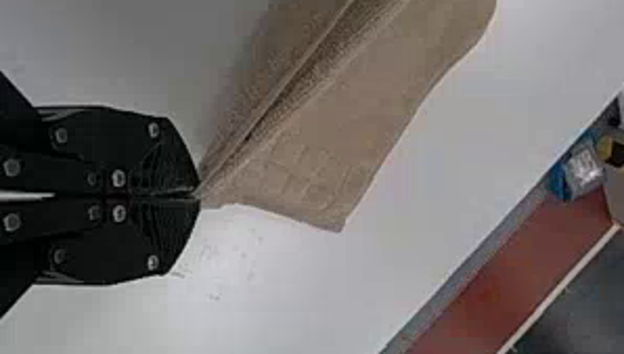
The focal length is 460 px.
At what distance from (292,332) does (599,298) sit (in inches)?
137.65

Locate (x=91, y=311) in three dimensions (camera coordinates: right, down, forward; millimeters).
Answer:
(-175, 107, 373)

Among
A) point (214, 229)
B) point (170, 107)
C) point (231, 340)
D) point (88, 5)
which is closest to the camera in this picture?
point (88, 5)

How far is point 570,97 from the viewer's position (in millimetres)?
540

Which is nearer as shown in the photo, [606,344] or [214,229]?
[214,229]

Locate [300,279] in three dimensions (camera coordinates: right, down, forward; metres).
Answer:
(-0.011, 0.105, 0.465)

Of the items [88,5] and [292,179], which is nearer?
[88,5]

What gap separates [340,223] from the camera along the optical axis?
0.451m

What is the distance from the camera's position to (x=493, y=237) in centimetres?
210.5

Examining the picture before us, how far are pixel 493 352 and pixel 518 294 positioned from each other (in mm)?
458

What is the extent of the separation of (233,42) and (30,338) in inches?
10.75

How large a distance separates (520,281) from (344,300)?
2.283 m

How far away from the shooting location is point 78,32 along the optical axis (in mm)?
298

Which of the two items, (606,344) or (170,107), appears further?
(606,344)

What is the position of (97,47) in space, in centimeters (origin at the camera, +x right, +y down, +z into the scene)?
(-13.7, -8.3, 30.6)

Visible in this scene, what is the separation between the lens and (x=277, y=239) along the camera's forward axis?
430mm

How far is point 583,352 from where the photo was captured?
11.544 ft

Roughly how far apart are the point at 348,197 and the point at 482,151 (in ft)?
0.599

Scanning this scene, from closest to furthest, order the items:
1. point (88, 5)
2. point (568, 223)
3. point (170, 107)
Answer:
1. point (88, 5)
2. point (170, 107)
3. point (568, 223)

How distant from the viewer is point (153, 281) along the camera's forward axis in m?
0.388

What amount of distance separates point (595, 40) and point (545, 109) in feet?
0.325

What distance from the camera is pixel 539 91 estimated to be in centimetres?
50.9

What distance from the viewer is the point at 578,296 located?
2945 mm
